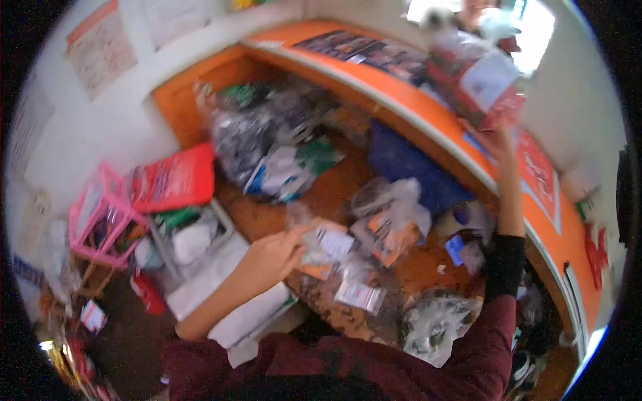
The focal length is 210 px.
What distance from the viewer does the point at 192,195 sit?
62.4 centimetres

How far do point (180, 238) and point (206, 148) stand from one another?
0.332 metres

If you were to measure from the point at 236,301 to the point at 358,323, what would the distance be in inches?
18.18

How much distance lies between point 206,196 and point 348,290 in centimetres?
57.6

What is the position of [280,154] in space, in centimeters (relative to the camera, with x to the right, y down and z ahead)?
(-14.7, -15.9, 73.4)

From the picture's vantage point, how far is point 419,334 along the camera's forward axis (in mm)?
492

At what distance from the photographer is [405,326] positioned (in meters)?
0.527

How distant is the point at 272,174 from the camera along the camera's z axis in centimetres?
67.6

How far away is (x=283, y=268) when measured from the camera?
0.900 ft

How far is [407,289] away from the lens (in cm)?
62.6

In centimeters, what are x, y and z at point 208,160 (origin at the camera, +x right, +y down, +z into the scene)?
(-39.7, -13.2, 64.4)

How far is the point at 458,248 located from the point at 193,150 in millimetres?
1058

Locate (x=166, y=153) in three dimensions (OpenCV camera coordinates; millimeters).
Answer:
(-582, -169, 601)

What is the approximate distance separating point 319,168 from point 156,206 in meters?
0.630

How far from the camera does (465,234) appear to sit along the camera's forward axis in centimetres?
64.6

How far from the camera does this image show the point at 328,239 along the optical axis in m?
0.588

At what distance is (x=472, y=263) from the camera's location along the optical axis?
594 mm

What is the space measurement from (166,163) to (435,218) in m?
0.987
